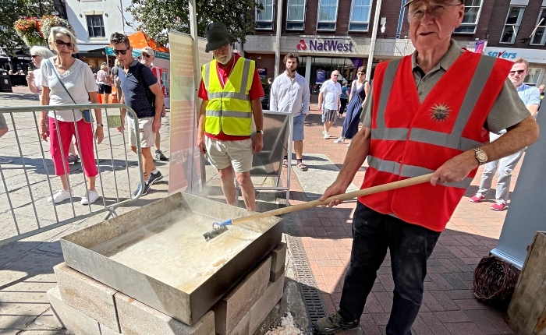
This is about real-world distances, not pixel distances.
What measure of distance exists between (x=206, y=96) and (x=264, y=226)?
1780 mm

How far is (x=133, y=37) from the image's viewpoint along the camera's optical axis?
11.4m

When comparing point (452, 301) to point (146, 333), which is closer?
point (146, 333)

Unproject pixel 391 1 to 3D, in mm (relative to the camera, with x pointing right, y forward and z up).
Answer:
(8130, 19172, 11403)

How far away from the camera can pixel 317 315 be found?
2.22 meters

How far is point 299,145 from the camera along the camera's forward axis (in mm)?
5953

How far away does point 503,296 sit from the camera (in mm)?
2324

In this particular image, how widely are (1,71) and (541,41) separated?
3625cm

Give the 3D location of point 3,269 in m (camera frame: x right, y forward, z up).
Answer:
(-2.40, 2.48, -0.91)

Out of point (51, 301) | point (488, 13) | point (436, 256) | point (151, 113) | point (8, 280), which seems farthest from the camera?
point (488, 13)

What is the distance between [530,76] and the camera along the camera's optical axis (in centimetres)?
2073

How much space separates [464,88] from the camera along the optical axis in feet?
4.71

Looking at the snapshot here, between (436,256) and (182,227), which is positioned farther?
(436,256)

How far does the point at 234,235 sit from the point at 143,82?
2987 millimetres

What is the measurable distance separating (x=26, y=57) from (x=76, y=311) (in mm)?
35073

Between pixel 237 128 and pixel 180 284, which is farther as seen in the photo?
pixel 237 128

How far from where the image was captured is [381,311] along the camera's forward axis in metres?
2.30

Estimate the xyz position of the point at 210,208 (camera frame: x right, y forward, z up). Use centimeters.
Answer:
(-53, 237, -35)

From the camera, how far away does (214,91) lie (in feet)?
9.53

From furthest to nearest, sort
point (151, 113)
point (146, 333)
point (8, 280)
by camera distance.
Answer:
point (151, 113) → point (8, 280) → point (146, 333)

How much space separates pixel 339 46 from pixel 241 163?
20302 mm

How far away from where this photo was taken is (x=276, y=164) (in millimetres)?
4297

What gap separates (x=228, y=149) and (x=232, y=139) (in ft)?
0.41
